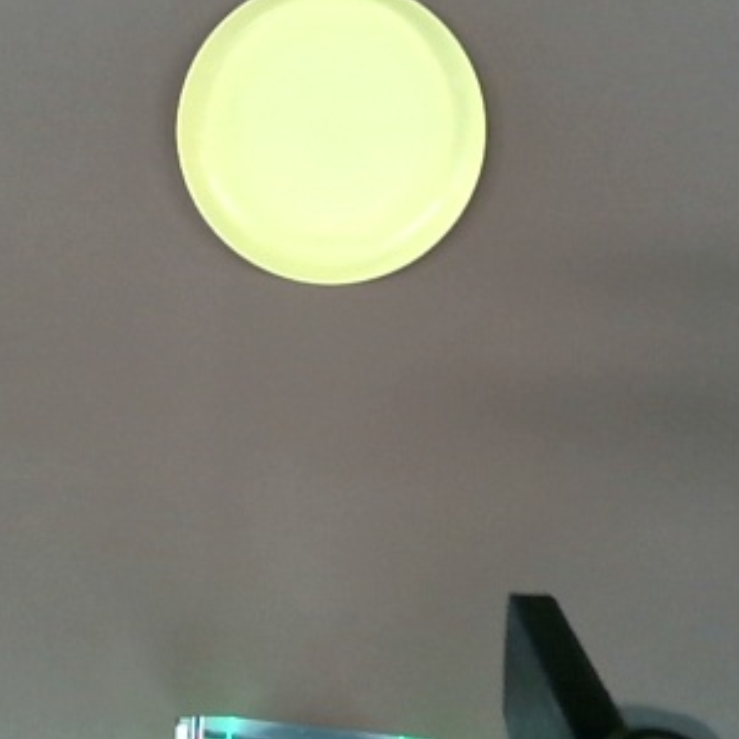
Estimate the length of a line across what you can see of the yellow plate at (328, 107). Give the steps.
Physical size: about 18.4 cm
Edges: (178, 130), (484, 130)
Apparent size = 484 - 178 = 306 px
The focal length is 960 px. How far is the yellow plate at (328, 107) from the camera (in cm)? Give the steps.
Distance from the camera = focal length * physical size / apparent size = 960 * 18.4 / 306 = 57.7 cm
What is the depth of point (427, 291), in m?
0.607
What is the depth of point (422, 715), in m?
0.688
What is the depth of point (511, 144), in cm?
58.1
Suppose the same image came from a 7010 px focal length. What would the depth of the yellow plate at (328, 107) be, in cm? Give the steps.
Distance from the camera = focal length * physical size / apparent size = 7010 * 18.4 / 306 = 421.5 cm
